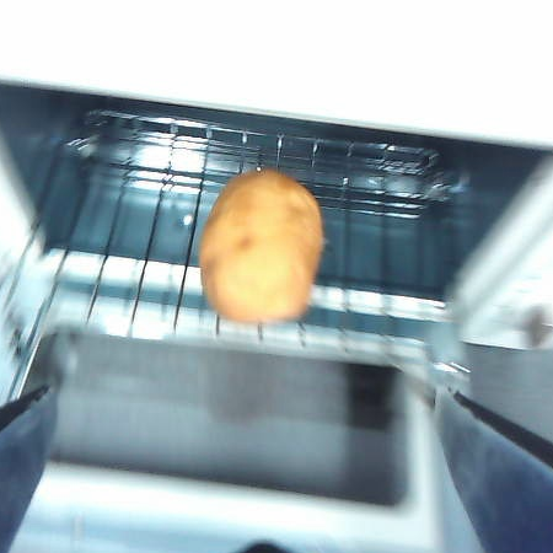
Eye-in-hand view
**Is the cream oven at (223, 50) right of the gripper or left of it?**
left

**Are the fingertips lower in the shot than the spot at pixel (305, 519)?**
no

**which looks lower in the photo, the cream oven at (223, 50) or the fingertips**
the fingertips

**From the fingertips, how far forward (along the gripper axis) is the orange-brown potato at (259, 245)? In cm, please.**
13.4 centimeters

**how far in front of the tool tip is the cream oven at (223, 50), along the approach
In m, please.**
0.124 meters

